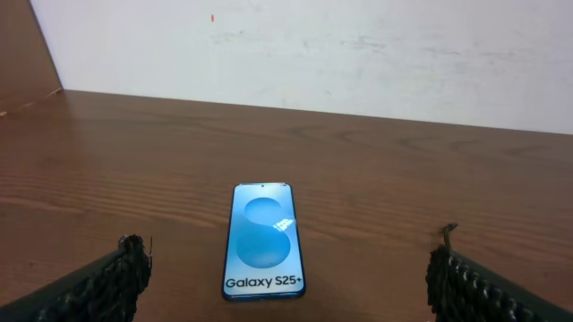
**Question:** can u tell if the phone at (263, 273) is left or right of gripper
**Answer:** left

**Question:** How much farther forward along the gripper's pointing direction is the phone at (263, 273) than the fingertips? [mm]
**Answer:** 126 mm

